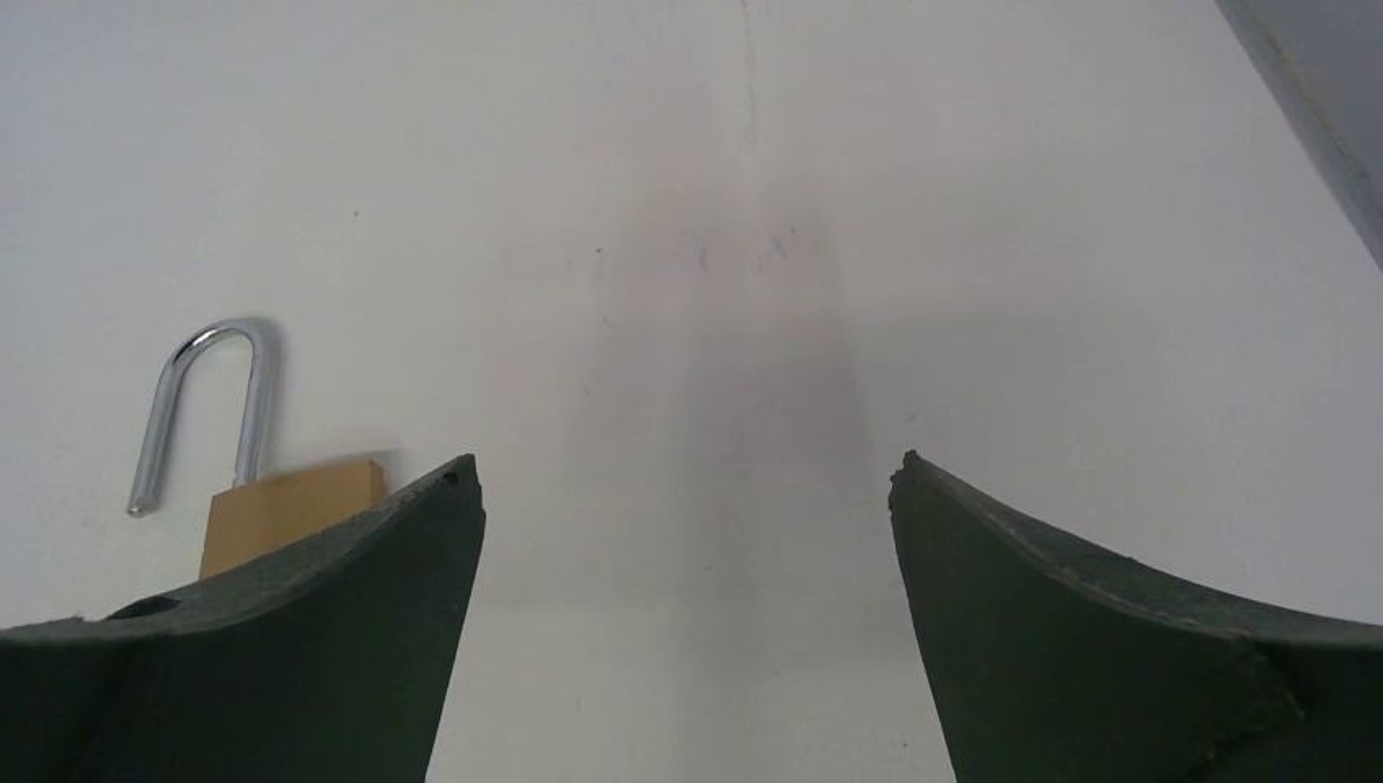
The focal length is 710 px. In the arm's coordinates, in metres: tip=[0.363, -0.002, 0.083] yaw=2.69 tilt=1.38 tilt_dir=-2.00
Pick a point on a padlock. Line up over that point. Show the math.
Padlock: pixel (276, 509)
Going straight down, the gripper lands at: (722, 572)
Gap right in the picture ≈ -0.149 m
Gap up in the picture ≈ 0.021 m
Picture right, in the arm's axes = (cos(yaw), sin(yaw)) = (cos(2.69), sin(2.69)) = (-0.900, 0.436)
Picture up, in the arm's axes = (-sin(yaw), cos(yaw)) = (-0.436, -0.900)
Move = gap right * picture right + gap up * picture up = -0.149 * (-0.900, 0.436) + 0.021 * (-0.436, -0.900) = (0.125, -0.084) m
Goal = tip + move = (0.363, -0.002) + (0.125, -0.084) = (0.488, -0.086) m
Length of the move = sqrt(0.125^2 + (-0.084)^2) = 0.151 m
Lined up before the move (within 0.02 m)? 0.151 >= 0.02, so no
